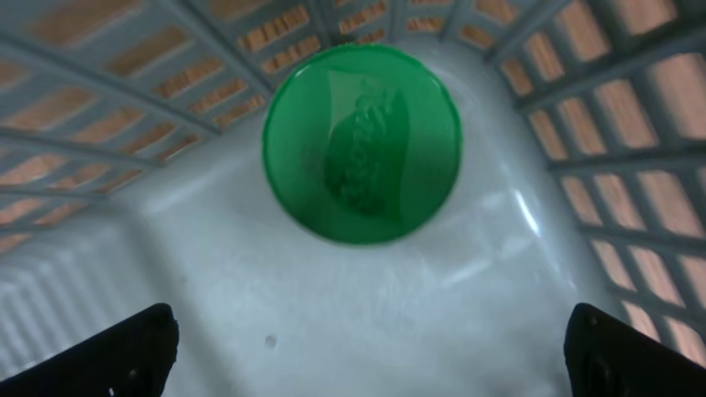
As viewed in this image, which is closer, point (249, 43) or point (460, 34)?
point (249, 43)

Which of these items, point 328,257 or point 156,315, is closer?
point 156,315

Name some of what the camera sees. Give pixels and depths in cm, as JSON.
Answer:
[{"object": "green disc", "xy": [361, 140], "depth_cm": 12.2}]

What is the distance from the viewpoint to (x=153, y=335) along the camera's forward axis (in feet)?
0.280

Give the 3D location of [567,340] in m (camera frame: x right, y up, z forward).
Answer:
(0.051, -0.034, 0.085)

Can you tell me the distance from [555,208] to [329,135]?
14.1 centimetres

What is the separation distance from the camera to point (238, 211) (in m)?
0.207

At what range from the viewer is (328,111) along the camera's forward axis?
0.399ft

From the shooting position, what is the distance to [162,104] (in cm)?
14.4

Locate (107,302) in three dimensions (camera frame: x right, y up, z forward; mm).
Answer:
(-149, -62, 213)

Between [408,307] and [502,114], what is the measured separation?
4.71 inches

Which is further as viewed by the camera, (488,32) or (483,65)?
(483,65)

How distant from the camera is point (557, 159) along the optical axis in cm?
17.8

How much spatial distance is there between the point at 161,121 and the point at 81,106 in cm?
3.7

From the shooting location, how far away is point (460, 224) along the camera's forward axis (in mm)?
202

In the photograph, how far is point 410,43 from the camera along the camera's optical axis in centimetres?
19.2

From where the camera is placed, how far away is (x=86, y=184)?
0.174 m

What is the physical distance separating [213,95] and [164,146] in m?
0.043
